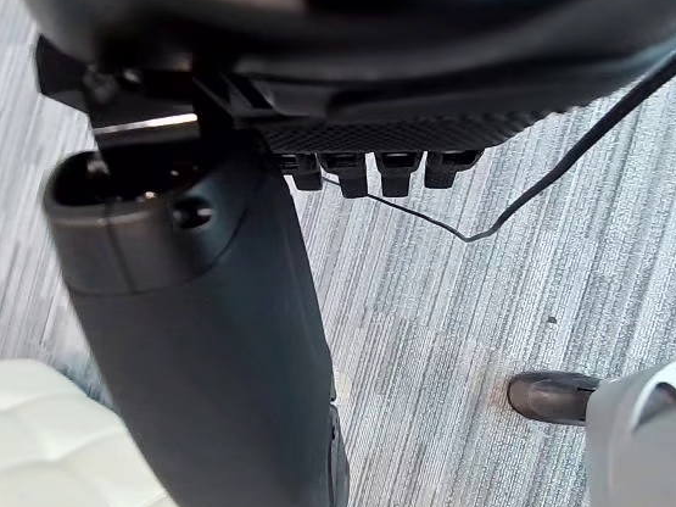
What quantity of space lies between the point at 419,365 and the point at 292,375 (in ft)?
1.791

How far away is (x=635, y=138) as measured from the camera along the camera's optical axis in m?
0.499

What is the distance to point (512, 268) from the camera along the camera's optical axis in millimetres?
540

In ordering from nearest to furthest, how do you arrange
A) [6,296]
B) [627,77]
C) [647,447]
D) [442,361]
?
1. [627,77]
2. [647,447]
3. [442,361]
4. [6,296]

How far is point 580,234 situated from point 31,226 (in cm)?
144.1

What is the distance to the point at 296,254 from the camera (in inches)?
2.96

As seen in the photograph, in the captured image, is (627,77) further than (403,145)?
No

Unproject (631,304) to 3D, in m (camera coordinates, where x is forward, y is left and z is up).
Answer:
(0.480, -0.402, -0.069)

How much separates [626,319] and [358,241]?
0.408 metres

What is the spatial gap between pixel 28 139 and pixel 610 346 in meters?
1.685

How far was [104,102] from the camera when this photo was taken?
0.053 m

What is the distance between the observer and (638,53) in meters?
0.043

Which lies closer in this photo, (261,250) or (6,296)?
(261,250)

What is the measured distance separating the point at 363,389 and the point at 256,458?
0.574 meters

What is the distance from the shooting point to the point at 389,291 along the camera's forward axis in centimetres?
60.7

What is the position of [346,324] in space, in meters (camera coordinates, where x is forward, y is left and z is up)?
(0.631, -0.016, -0.123)

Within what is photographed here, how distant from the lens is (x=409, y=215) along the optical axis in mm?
610

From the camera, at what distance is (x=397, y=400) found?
0.580m

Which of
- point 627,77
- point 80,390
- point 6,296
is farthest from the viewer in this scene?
point 6,296

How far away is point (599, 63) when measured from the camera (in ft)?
0.145

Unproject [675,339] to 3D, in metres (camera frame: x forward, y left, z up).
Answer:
(0.456, -0.445, -0.113)

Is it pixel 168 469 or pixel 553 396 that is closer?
pixel 168 469

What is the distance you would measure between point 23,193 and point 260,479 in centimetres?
153.8
